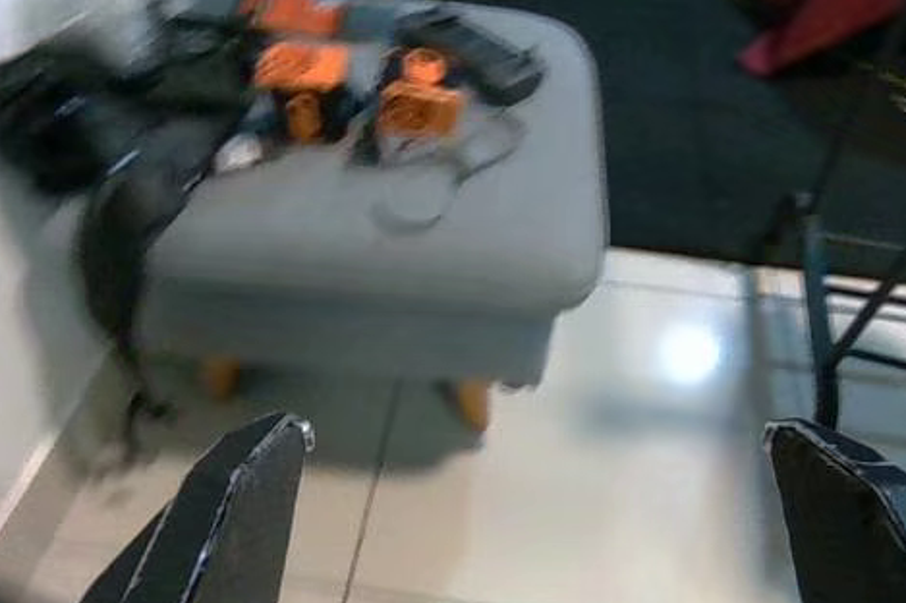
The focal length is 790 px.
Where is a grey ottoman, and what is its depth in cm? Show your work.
Location: (497, 261)
Opposite edges: (237, 172), (603, 209)
Apparent span = sqrt((603 - 237)**2 + (209 - 172)**2) = 368 px
Physical span ~ 36.2 cm
Distance = focal length * physical span / apparent span = 790 * 36.2 / 368 = 77.7 cm
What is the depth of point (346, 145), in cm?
79.2
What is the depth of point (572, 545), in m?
0.906
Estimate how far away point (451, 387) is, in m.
0.968
